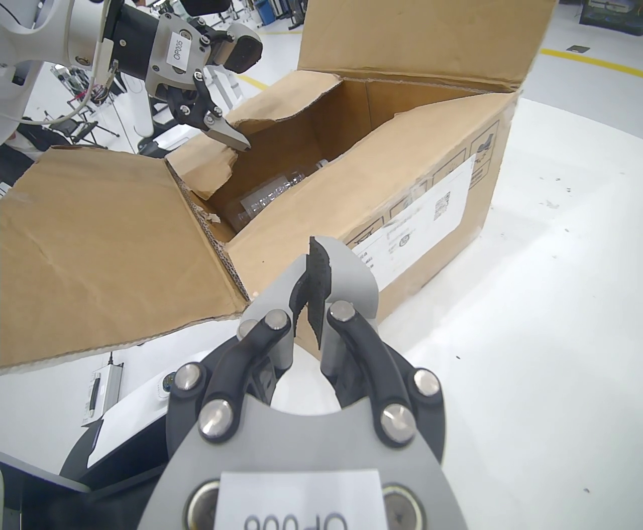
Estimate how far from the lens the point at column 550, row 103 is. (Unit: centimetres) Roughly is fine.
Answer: 113 cm
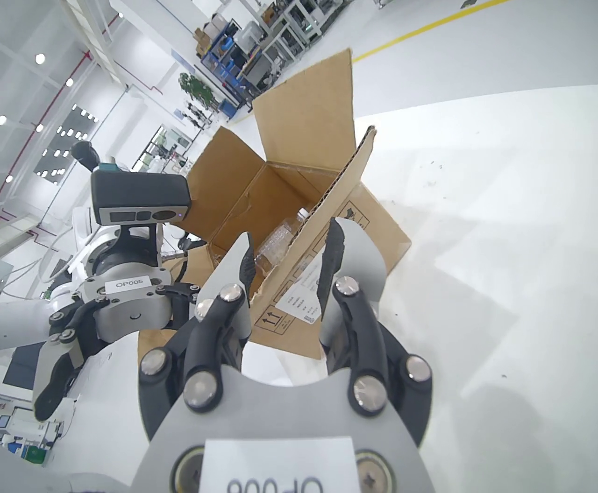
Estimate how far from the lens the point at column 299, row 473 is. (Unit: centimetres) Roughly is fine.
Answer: 4 cm
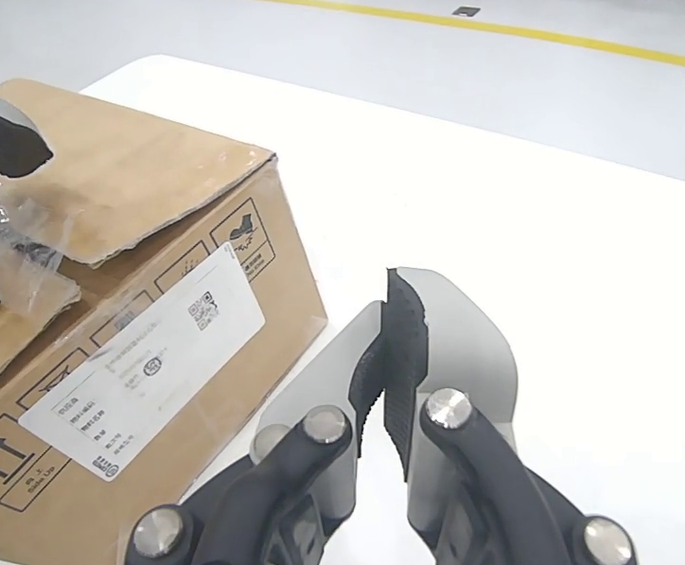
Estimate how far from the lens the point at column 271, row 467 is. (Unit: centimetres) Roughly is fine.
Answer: 8 cm
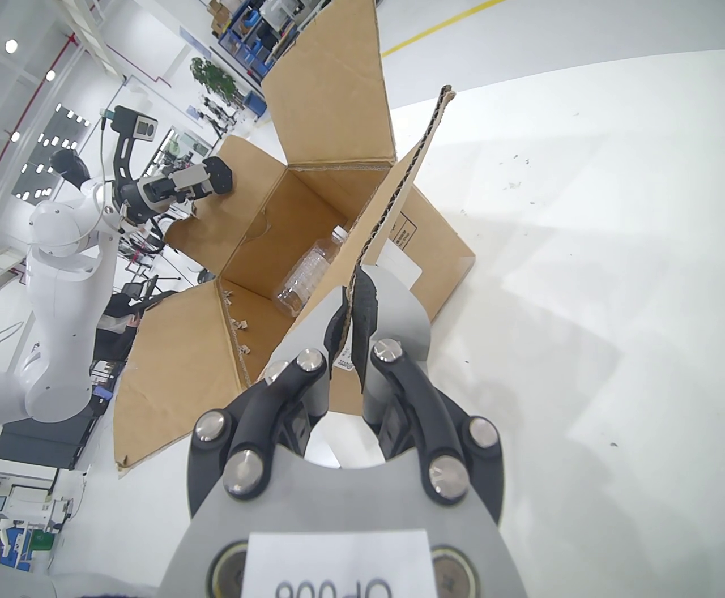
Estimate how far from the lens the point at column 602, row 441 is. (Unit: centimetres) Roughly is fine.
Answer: 18 cm
